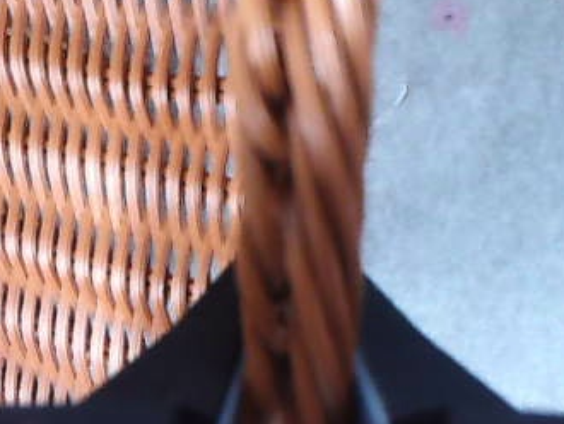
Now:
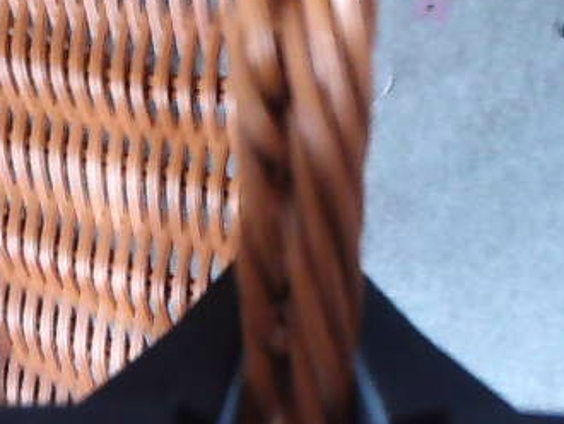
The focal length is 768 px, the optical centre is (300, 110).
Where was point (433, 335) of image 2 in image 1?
[436, 346]
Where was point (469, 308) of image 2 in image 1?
[474, 320]
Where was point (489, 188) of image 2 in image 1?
[500, 201]
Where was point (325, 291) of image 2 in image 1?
on the gripper
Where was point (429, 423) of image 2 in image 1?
on the gripper
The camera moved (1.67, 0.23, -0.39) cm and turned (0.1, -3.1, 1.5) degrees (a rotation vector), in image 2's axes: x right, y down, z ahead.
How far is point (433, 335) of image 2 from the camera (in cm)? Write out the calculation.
Same point in image 1: (436, 346)
Lens distortion: small
With the camera's turn undone = (436, 346) rotated by (-0.1, 3.1, -1.5) degrees = (486, 346)
Disparity in x = 486 - 433 = 53 px
Pixels from centre = 486 - 300 = 186 px
Depth = (focal length · move right - pixels from centre · move ahead) / disparity = (768 · 1.67 - 186 · (-0.39)) / 53 = (1282.56 - (-72.54)) / 53 = 1355.1 / 53 = 25.6 cm
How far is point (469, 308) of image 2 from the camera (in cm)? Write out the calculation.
Same point in image 1: (474, 320)
Lens distortion: small
With the camera's turn undone = (474, 320) rotated by (-0.1, 3.1, -1.5) degrees = (524, 319)
Disparity in x = 524 - 469 = 55 px
Pixels from centre = 524 - 300 = 224 px
Depth = (focal length · move right - pixels from centre · move ahead) / disparity = (768 · 1.67 - 224 · (-0.39)) / 55 = (1282.56 - (-87.36)) / 55 = 1369.92 / 55 = 24.9 cm
